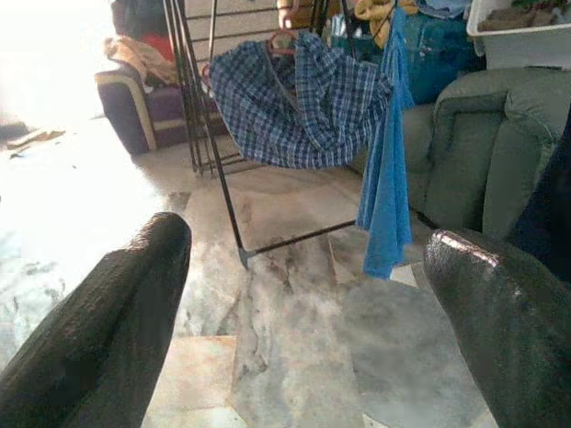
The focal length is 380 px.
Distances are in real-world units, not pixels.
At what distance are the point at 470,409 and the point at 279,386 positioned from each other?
408 mm

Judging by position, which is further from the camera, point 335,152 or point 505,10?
point 505,10

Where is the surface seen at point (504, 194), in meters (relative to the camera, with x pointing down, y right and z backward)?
(-0.051, 0.569, -0.952)

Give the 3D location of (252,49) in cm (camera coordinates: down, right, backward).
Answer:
(-28.9, -5.8, -64.5)

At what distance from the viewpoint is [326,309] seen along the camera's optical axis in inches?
40.09

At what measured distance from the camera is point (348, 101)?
0.628 m

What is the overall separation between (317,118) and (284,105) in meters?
0.068

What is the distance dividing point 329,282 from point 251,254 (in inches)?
10.66

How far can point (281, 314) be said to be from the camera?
101.2cm

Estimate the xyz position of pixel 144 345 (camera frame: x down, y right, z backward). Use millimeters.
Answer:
(25, -27, -70)

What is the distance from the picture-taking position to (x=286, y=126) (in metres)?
0.665

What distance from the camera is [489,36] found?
1.023m

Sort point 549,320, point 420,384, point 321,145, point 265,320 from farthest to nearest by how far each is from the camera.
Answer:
point 265,320 > point 420,384 > point 321,145 > point 549,320

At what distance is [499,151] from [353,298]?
0.547m

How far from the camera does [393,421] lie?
29.96 inches

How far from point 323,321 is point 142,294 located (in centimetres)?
96.3

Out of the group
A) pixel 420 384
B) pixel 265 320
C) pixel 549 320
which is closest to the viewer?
pixel 549 320

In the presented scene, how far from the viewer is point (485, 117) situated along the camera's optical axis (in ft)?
3.125

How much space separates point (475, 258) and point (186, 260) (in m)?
0.067

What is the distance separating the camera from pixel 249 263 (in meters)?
1.201

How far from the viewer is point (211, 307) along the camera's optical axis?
105.1cm

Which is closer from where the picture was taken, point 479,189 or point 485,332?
point 485,332
